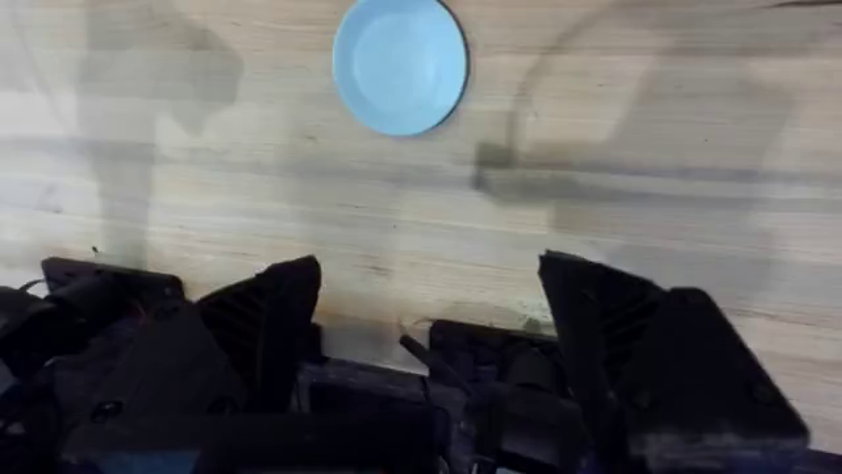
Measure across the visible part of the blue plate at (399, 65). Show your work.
Real span ≈ 11.7 cm
Opposite edges: (332, 68), (469, 68)
Span in pixels = 469 - 332 = 137 px
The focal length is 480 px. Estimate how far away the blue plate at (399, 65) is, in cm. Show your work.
Distance = focal length * real span / span in pixels = 480 * 11.7 / 137 = 41.0 cm
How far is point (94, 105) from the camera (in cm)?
50.1
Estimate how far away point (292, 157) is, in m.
0.455
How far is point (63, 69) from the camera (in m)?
0.497
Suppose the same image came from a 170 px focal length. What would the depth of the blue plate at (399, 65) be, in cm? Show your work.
Distance = focal length * real span / span in pixels = 170 * 11.7 / 137 = 14.5 cm
